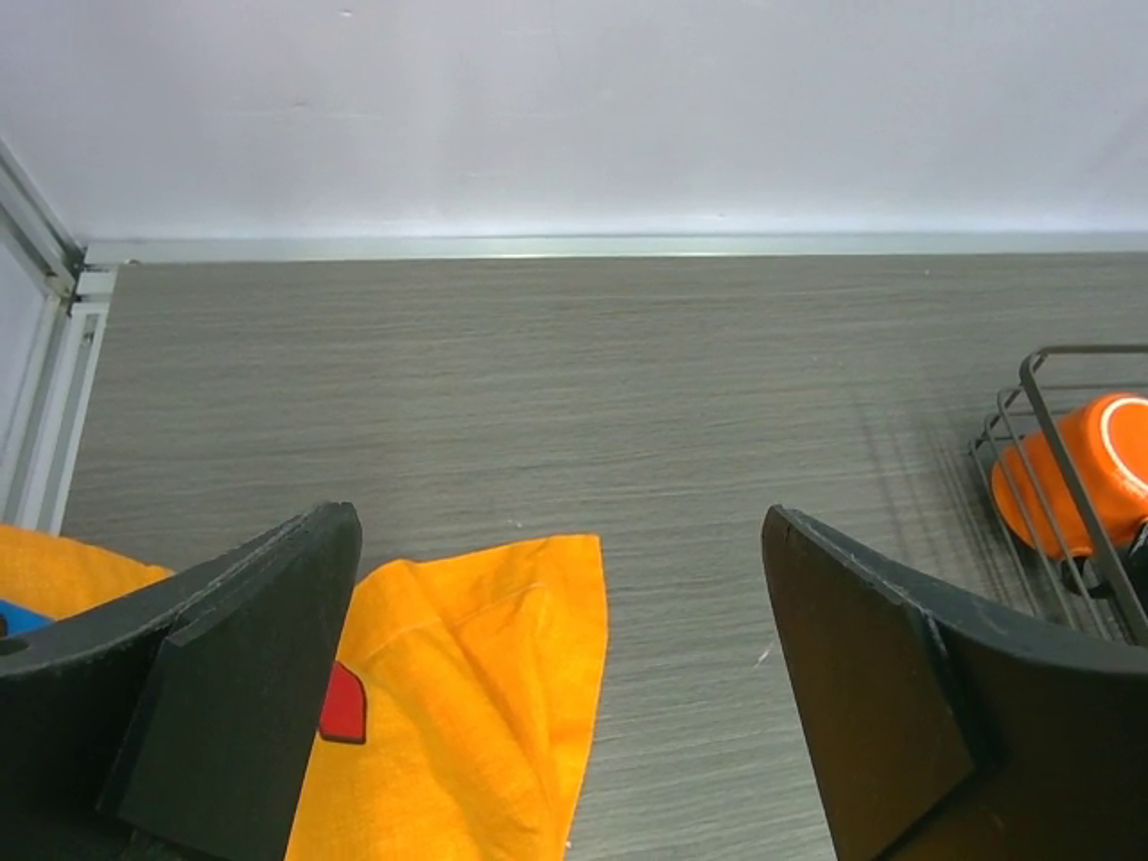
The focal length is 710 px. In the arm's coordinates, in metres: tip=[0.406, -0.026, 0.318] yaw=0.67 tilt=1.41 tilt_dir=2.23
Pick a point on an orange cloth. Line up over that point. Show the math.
Orange cloth: at (476, 653)
Where the gripper would land: (515, 720)
Error right in the image ~ -0.023 m
Error up in the image ~ 0.036 m
Image right, in the arm's axes = (cos(yaw), sin(yaw)) = (cos(0.67), sin(0.67)) = (0.784, 0.621)
Image up, in the arm's axes = (-sin(yaw), cos(yaw)) = (-0.621, 0.784)
Move = error right * image right + error up * image up = -0.023 * (0.784, 0.621) + 0.036 * (-0.621, 0.784) = (-0.040, 0.014) m
Target = tip + move = (0.406, -0.026) + (-0.040, 0.014) = (0.366, -0.012) m
Length of the move = sqrt((-0.040)**2 + 0.014**2) = 0.042 m
Lined up already (within 0.02 m)? 0.042 >= 0.02, so no
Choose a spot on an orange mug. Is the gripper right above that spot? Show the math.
Orange mug: at (1105, 431)
Where the gripper would land: (515, 720)
Error right in the image ~ 0.344 m
Error up in the image ~ 0.152 m
Image right, in the arm's axes = (cos(yaw), sin(yaw)) = (cos(0.67), sin(0.67)) = (0.784, 0.621)
Image up, in the arm's axes = (-sin(yaw), cos(yaw)) = (-0.621, 0.784)
Move = error right * image right + error up * image up = 0.344 * (0.784, 0.621) + 0.152 * (-0.621, 0.784) = (0.175, 0.333) m
Target = tip + move = (0.406, -0.026) + (0.175, 0.333) = (0.581, 0.307) m
Length of the move = sqrt(0.175**2 + 0.333**2) = 0.376 m
Lined up (within 0.02 m)? 0.376 >= 0.02, so no
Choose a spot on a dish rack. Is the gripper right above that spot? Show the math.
Dish rack: at (1086, 596)
Where the gripper would land: (515, 720)
Error right in the image ~ 0.351 m
Error up in the image ~ 0.073 m
Image right, in the arm's axes = (cos(yaw), sin(yaw)) = (cos(0.67), sin(0.67)) = (0.784, 0.621)
Image up, in the arm's axes = (-sin(yaw), cos(yaw)) = (-0.621, 0.784)
Move = error right * image right + error up * image up = 0.351 * (0.784, 0.621) + 0.073 * (-0.621, 0.784) = (0.230, 0.275) m
Target = tip + move = (0.406, -0.026) + (0.230, 0.275) = (0.636, 0.249) m
Length of the move = sqrt(0.230**2 + 0.275**2) = 0.359 m
Lined up (within 0.02 m)? 0.359 >= 0.02, so no
